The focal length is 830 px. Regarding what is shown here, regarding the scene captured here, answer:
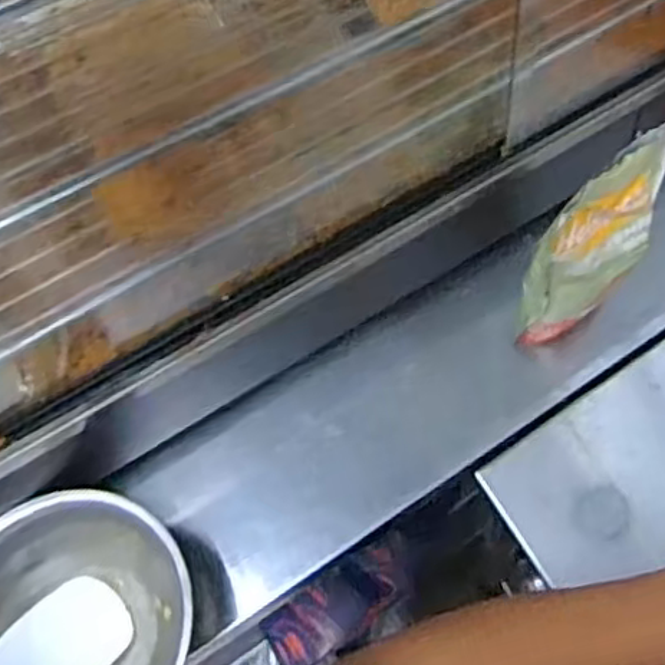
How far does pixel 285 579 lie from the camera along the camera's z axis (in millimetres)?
695

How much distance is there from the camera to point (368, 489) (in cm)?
70.0

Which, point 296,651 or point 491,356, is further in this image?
point 296,651

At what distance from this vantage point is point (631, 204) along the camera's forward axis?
0.557 m

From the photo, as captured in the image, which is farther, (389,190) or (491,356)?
(491,356)

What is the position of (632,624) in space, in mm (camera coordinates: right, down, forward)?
(170, 163, 471)

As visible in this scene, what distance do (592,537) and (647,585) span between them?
137mm

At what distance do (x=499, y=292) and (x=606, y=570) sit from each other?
233 millimetres

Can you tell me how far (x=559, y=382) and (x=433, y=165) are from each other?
9.14 inches

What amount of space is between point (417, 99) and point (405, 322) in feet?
0.677

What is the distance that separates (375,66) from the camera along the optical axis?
56.8cm

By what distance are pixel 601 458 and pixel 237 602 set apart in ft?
0.985

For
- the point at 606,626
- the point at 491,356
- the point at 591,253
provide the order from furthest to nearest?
1. the point at 491,356
2. the point at 591,253
3. the point at 606,626

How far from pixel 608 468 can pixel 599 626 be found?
7.19 inches

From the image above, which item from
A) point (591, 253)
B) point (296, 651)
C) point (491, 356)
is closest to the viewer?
point (591, 253)

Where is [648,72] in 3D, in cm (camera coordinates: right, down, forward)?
(25.6, -21.0, 62.1)

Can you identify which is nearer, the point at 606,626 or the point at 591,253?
the point at 606,626

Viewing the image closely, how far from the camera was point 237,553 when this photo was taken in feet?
2.300

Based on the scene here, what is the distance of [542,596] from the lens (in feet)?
1.606

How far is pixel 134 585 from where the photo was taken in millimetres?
668

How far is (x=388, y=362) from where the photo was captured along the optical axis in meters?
0.713

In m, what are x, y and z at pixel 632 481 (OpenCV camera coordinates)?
(0.230, 0.114, 0.624)

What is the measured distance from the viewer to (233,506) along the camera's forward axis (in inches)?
27.96
